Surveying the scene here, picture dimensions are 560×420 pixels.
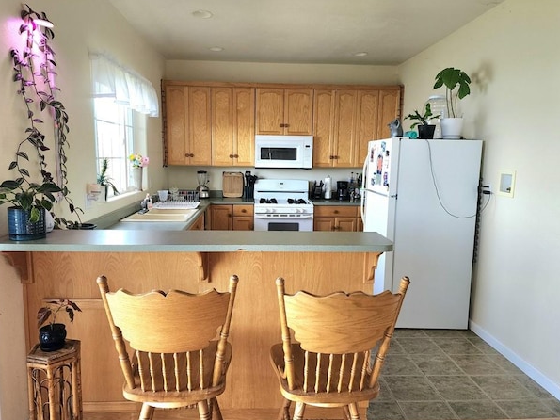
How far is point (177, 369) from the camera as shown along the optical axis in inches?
54.4

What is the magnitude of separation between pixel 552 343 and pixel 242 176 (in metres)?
3.67

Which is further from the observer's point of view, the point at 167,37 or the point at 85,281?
the point at 167,37

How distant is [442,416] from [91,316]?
6.32ft

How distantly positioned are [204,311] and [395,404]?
154 cm

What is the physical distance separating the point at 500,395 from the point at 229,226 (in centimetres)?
318

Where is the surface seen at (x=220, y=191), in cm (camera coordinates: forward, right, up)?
(523, -77, 24)

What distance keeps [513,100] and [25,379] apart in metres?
3.42

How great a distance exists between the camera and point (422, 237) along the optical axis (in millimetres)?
3312

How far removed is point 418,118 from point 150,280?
261cm

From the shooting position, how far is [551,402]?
2359 millimetres

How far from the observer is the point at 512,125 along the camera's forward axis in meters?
2.87

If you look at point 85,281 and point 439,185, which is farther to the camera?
point 439,185

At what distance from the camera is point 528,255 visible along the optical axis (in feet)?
8.85

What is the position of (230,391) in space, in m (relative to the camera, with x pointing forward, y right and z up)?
(2.02, -0.25, -0.92)

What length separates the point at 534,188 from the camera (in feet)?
8.66

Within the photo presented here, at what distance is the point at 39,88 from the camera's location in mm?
2005

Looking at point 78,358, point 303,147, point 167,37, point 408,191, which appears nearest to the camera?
point 78,358

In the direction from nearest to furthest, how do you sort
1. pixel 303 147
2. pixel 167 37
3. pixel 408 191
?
1. pixel 408 191
2. pixel 167 37
3. pixel 303 147

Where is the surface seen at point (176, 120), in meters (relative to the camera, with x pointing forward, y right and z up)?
(4.79, -1.24, 1.08)

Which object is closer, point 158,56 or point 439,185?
point 439,185

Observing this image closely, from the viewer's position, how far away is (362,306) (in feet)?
4.40

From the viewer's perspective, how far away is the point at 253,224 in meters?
4.81
